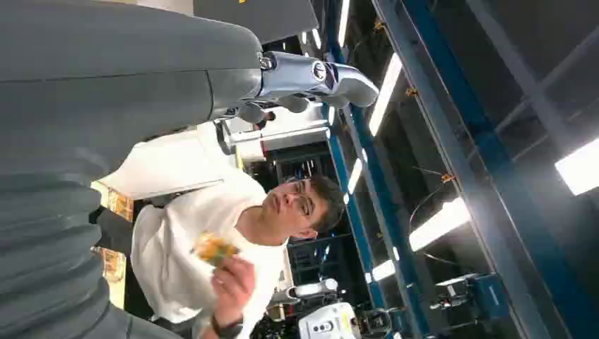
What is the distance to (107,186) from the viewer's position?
2.135 feet

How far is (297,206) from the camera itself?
0.814 meters
